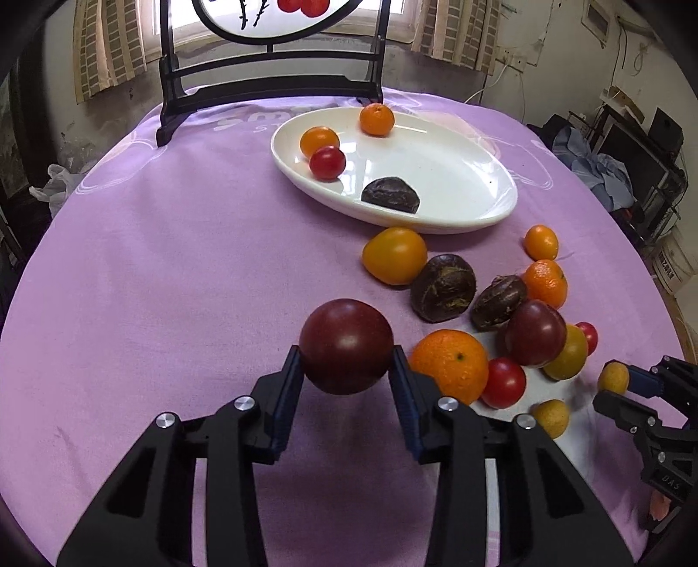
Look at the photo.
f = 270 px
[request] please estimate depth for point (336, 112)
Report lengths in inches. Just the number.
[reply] 11.5
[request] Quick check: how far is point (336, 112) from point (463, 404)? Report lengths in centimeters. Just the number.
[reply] 34.4
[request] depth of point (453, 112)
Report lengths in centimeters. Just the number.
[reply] 40.4
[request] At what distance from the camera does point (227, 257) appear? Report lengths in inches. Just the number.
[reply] 7.0
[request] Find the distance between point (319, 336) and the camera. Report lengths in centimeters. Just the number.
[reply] 10.3
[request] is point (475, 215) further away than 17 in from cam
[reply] no
